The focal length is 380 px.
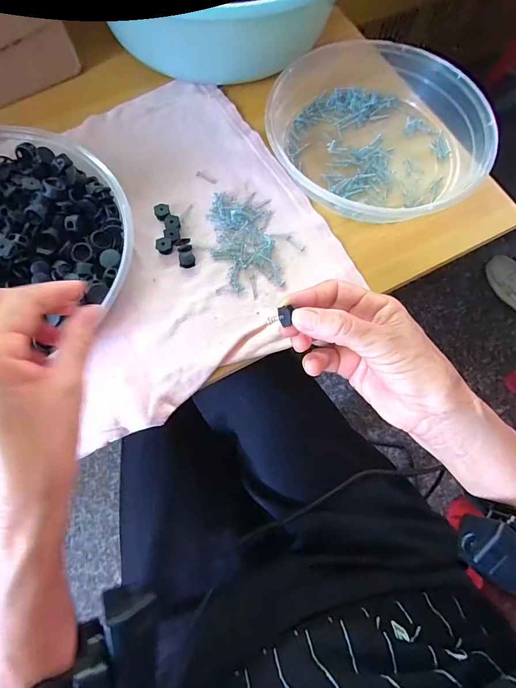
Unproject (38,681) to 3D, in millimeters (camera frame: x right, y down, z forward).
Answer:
(-112, 172, 192)

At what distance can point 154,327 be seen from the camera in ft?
1.019

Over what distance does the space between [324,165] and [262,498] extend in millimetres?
341

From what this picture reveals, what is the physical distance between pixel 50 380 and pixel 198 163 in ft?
0.847

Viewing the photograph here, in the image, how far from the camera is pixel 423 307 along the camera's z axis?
3.004ft

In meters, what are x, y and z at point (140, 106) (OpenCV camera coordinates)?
(-0.120, -0.242, 0.384)

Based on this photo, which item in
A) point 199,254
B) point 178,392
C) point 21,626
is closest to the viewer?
point 21,626

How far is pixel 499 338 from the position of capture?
0.891 meters

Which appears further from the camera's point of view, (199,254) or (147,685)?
(199,254)

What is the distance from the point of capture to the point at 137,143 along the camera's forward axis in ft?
1.198

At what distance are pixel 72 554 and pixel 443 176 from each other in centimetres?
84.6

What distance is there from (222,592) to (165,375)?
0.671ft

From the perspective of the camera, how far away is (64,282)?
231 millimetres

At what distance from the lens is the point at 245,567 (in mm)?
346

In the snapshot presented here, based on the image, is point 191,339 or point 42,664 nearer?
point 42,664

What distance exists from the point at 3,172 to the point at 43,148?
4.0cm

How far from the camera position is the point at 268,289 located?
1.058ft

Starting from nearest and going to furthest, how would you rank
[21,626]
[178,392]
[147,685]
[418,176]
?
[21,626], [147,685], [178,392], [418,176]

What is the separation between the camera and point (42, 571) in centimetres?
18.9

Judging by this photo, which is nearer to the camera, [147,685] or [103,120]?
[147,685]

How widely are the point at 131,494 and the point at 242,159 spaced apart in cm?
37.8

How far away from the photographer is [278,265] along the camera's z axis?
0.329m

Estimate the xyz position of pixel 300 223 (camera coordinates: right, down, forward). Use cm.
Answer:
(3.9, -11.0, 34.4)
